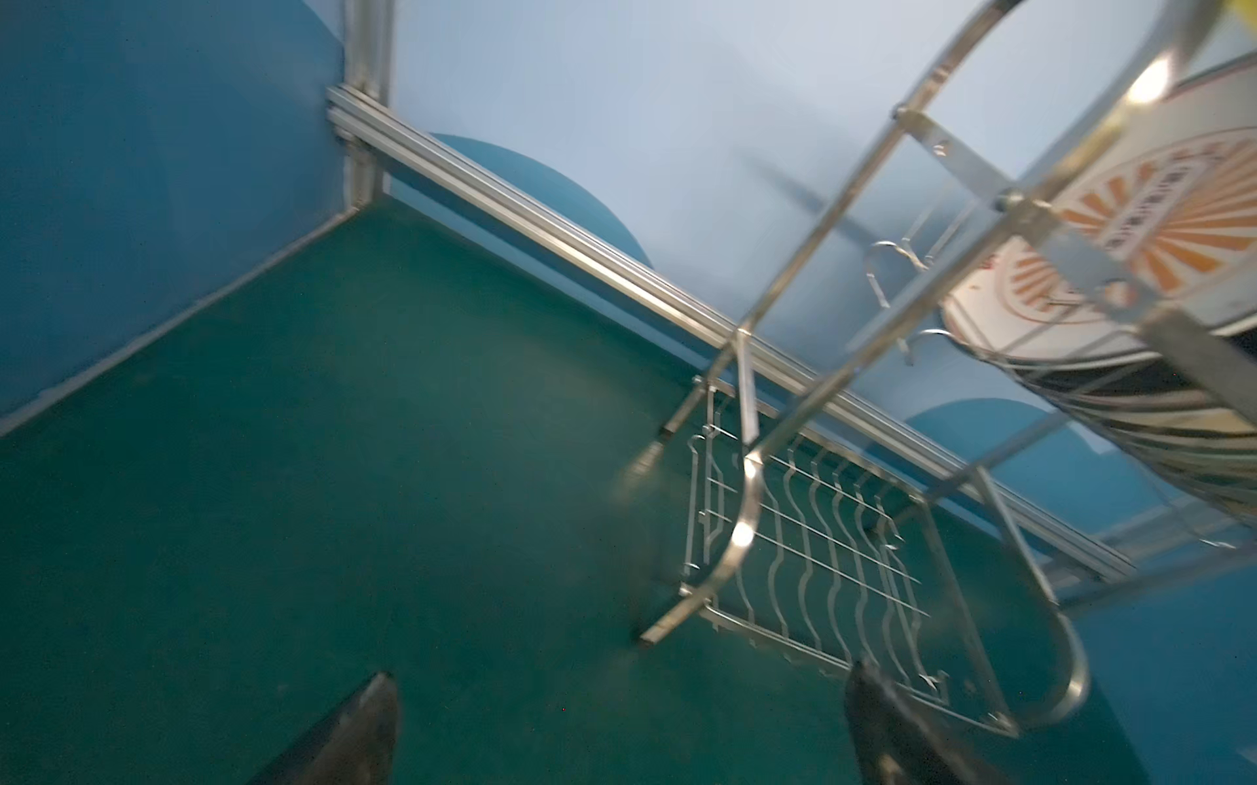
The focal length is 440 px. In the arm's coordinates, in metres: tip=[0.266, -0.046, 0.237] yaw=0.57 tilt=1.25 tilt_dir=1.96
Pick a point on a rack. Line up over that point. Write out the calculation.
Rack: at (747, 504)
Where the gripper would land: (430, 782)
Offset right in the picture ≈ 0.122 m
Offset up in the picture ≈ 0.115 m
Picture right, in the arm's axes = (cos(yaw), sin(yaw)) = (cos(0.57), sin(0.57)) = (0.842, 0.540)
Picture up, in the arm's axes = (-sin(yaw), cos(yaw)) = (-0.540, 0.842)
Move = offset right × picture right + offset up × picture up = 0.122 × (0.842, 0.540) + 0.115 × (-0.540, 0.842) = (0.041, 0.163) m
Goal = tip + move = (0.266, -0.046) + (0.041, 0.163) = (0.307, 0.117) m
Distance to move = √(0.041² + 0.163²) = 0.168 m
Lined up to begin with (within 0.02 m)? 0.168 ≥ 0.02, so no
